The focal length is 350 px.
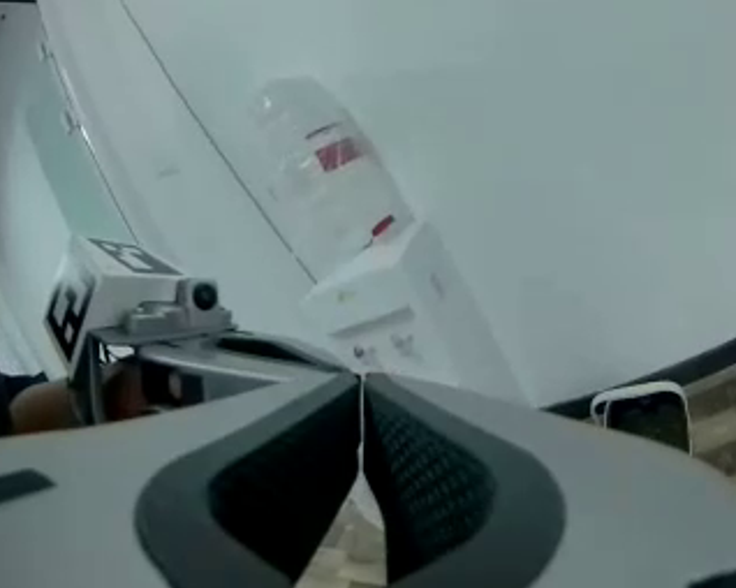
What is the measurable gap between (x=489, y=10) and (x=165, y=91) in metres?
1.12

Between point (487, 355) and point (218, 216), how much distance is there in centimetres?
100.6

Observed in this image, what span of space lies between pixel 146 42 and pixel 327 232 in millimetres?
1088

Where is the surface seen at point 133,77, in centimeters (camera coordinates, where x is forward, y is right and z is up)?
(104.9, -94.4, 80.3)

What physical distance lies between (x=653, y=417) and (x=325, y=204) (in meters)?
0.97

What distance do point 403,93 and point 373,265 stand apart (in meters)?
0.45

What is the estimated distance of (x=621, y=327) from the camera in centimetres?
88.0

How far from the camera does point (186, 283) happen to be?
8.60 inches

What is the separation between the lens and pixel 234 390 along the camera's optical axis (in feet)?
0.50

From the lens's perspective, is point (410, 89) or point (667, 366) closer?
point (410, 89)

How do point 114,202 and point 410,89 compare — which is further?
point 114,202

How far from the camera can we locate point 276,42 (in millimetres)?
823

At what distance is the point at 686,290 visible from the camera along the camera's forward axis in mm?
761

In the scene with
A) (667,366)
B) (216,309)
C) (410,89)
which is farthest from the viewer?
(667,366)

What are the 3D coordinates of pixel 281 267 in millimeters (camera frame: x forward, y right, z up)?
(1193, -300, 86)

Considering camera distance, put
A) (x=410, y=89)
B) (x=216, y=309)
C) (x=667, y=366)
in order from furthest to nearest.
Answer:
(x=667, y=366), (x=410, y=89), (x=216, y=309)

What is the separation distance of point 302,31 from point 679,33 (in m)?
0.97

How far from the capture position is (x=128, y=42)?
38.77 inches

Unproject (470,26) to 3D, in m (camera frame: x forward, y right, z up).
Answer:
(0.648, 0.249, 0.616)

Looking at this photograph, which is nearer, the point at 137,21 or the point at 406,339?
the point at 406,339

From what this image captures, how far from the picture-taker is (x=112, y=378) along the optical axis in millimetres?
175

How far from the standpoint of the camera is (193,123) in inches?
41.28

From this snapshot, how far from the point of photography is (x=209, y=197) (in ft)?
3.85
